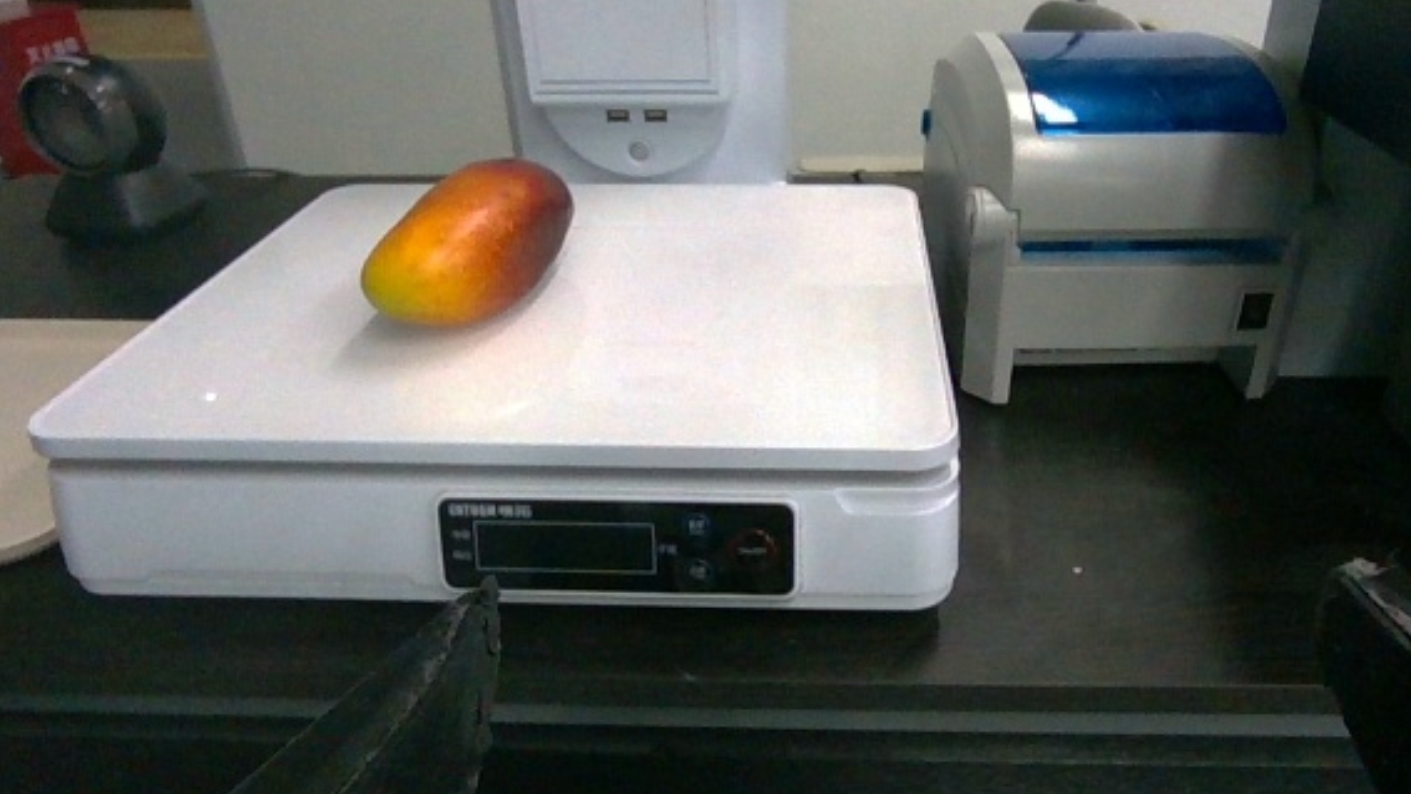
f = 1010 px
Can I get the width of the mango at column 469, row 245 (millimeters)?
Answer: 59mm.
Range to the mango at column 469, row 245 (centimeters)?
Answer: 41.6cm.
